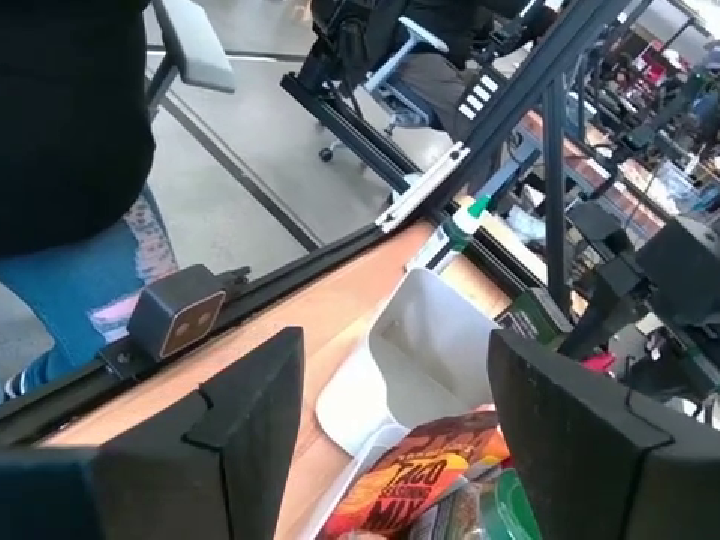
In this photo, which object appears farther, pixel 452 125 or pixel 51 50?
pixel 452 125

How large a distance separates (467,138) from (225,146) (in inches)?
66.03

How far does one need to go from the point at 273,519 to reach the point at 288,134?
2.524m

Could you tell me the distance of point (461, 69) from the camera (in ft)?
7.167

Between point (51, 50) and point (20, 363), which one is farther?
point (20, 363)

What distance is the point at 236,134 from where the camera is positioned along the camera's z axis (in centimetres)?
220.4

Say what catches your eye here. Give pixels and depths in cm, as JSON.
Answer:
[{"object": "orange packet", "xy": [419, 479], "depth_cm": 25.7}]

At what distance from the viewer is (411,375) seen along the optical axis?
42.3 centimetres

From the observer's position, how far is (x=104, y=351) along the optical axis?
28.4 centimetres

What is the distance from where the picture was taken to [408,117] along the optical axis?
2.348m

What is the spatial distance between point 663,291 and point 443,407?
0.204 metres

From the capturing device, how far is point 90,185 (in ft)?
1.860

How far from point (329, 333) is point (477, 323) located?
123 millimetres

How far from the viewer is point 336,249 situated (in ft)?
1.643

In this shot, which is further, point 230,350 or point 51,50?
point 51,50

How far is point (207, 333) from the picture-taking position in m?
0.343

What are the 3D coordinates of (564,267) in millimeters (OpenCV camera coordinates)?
(250, -3, 596)

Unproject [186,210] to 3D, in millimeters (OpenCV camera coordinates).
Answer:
(-597, -204, 1671)
